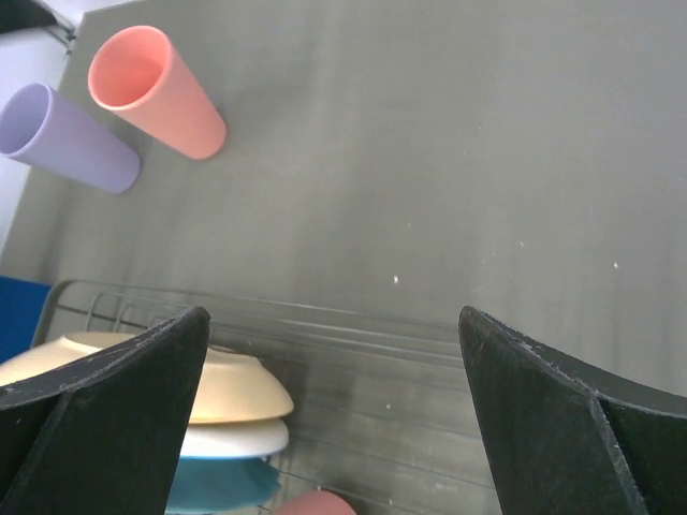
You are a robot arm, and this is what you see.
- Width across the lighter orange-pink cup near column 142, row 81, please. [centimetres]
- 7.6 centimetres
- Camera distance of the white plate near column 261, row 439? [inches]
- 10.0 inches
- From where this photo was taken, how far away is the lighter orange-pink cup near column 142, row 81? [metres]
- 0.424 metres
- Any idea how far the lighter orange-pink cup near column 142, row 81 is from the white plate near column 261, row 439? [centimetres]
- 37.1 centimetres
